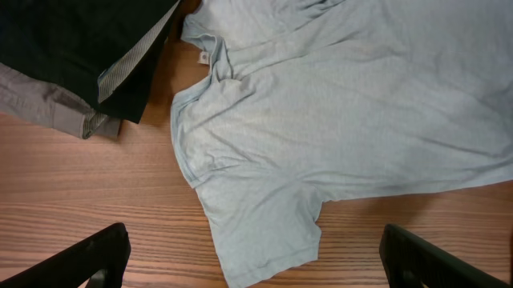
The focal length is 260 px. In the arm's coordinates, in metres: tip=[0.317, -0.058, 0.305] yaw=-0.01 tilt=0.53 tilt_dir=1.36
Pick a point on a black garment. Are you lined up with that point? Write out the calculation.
Black garment: pixel (66, 37)
Where the gripper would land: (231, 178)
Gap right in the picture ≈ -0.184 m
Gap up in the picture ≈ 0.159 m
Picture right, in the arm's axes = (cos(yaw), sin(yaw)) = (cos(-0.01), sin(-0.01)) = (1.000, -0.010)
Picture up, in the arm's axes = (-sin(yaw), cos(yaw)) = (0.010, 1.000)
Move = gap right × picture right + gap up × picture up = -0.184 × (1.000, -0.010) + 0.159 × (0.010, 1.000) = (-0.182, 0.161) m
Goal = tip + move = (0.317, -0.058) + (-0.182, 0.161) = (0.135, 0.103) m
Length of the move = √((-0.182)² + 0.161²) = 0.243 m
Lined up (within 0.02 m)? 0.243 ≥ 0.02, so no
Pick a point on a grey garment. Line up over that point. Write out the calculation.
Grey garment: pixel (349, 104)
Where the gripper would land: (231, 178)
Gap right in the picture ≈ 0.196 m
Gap up in the picture ≈ 0.125 m
Picture right, in the arm's axes = (cos(yaw), sin(yaw)) = (cos(-0.01), sin(-0.01)) = (1.000, -0.010)
Picture up, in the arm's axes = (-sin(yaw), cos(yaw)) = (0.010, 1.000)
Move = gap right × picture right + gap up × picture up = 0.196 × (1.000, -0.010) + 0.125 × (0.010, 1.000) = (0.197, 0.123) m
Goal = tip + move = (0.317, -0.058) + (0.197, 0.123) = (0.514, 0.065) m
Length of the move = √(0.197² + 0.123²) = 0.232 m
Already lined up (within 0.02 m)? 0.232 ≥ 0.02, so no
